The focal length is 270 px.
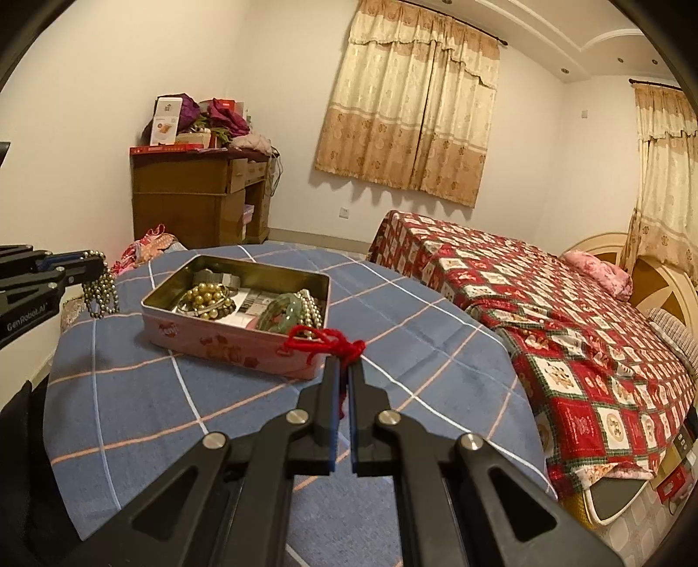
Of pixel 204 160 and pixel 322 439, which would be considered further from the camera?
pixel 204 160

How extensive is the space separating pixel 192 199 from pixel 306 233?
138.4 cm

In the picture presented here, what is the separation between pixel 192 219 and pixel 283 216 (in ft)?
4.148

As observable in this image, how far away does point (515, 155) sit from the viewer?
77.52 inches

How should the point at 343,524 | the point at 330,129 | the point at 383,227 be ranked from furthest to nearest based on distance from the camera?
the point at 330,129, the point at 383,227, the point at 343,524

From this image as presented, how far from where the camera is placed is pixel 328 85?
5.706 ft

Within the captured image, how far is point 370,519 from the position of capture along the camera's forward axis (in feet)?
0.439

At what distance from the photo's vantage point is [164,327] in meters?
0.227

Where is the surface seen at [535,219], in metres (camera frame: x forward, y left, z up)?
(2.280, -2.133, 0.860)

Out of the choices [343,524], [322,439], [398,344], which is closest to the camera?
[322,439]

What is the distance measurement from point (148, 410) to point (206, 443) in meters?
0.173

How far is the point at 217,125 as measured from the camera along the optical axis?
1.221m

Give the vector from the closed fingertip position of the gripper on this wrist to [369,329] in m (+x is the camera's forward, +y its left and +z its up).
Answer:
(0.218, -0.036, -0.006)

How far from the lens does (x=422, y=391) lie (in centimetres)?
25.9

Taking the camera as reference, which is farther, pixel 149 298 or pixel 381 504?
pixel 149 298

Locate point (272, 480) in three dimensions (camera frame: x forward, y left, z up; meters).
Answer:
(0.051, 0.016, -0.044)

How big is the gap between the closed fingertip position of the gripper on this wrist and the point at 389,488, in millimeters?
115

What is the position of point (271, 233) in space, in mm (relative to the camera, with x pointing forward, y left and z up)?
(2374, 643, 590)

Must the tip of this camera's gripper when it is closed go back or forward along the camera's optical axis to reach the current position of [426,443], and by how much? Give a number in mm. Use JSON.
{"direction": "back", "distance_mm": 65}

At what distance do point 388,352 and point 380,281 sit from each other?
0.188 metres

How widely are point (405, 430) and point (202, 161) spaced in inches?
52.10

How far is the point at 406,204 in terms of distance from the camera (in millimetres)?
2299

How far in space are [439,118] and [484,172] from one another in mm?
691

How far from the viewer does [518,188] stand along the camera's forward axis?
7.001ft

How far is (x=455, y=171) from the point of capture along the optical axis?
2.061 metres

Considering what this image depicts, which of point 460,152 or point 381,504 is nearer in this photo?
point 381,504

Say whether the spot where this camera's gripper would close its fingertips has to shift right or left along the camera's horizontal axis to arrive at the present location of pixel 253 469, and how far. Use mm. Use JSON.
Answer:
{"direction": "left", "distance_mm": 23}
